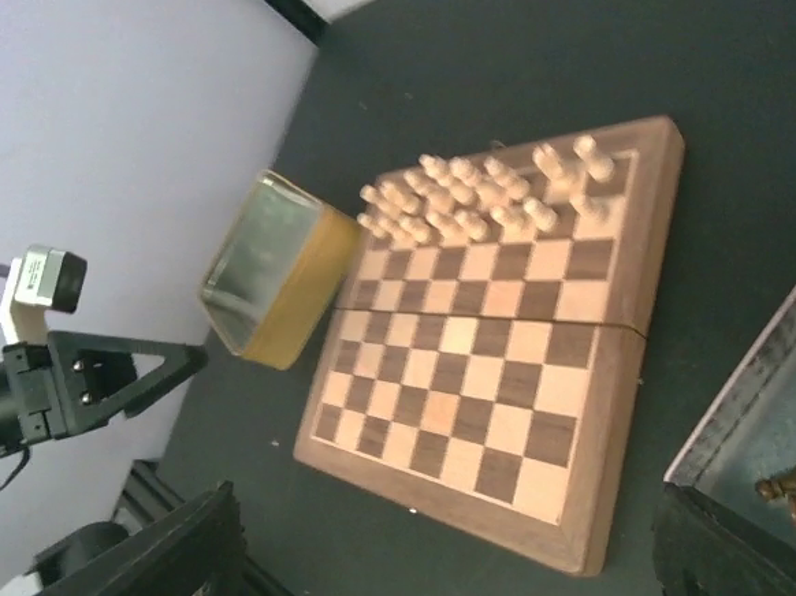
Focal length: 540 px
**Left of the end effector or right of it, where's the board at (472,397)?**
Right.

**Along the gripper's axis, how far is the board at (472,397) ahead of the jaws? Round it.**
0.24 metres.

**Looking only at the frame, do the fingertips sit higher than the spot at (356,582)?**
Yes.

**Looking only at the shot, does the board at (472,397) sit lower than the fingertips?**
No.

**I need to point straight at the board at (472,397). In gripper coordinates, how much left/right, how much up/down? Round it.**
0.02 metres to the right and 0.13 metres down.

